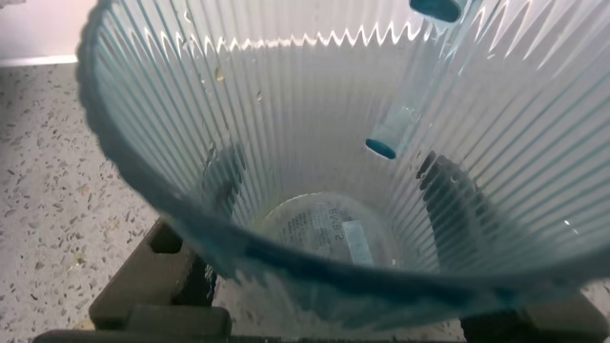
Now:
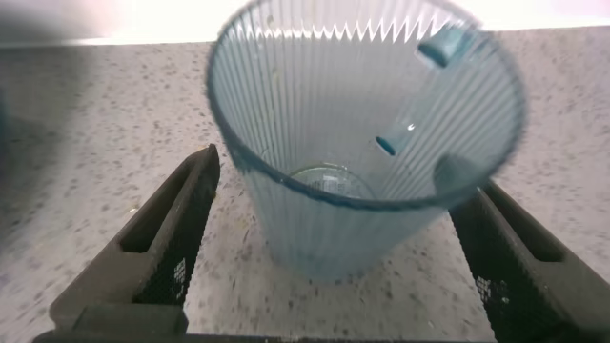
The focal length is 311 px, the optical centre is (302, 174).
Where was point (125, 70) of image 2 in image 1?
[70, 93]
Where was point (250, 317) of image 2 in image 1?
out of view
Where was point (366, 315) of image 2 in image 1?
out of view
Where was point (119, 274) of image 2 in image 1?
on the gripper
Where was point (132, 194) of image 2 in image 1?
[74, 245]
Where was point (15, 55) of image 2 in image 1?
out of view
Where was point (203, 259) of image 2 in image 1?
hidden
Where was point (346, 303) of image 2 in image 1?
out of view
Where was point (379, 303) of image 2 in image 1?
out of view
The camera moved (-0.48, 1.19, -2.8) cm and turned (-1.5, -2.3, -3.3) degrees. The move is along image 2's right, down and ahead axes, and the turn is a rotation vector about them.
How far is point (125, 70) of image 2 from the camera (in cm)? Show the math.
Match in image 1: (70, 93)
Lens distortion: small
Corrected for the turn = (70, 93) rotated by (1.5, 2.3, 3.3) degrees = (92, 74)
Parallax in x = 92 - 125 = -33 px
Pixels from centre = 92 - 302 = -210 px
Depth = (focal length · move right - pixels from centre · move ahead) / parallax = (311 · (-0.48) - (-210) · (-2.8)) / (-33) = (-149.28 - 588) / (-33) = -737.28 / (-33) = 22.3 cm
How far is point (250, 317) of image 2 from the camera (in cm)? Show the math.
Match in image 1: out of view, so can't triangulate
Depth ≈ 14.8 cm
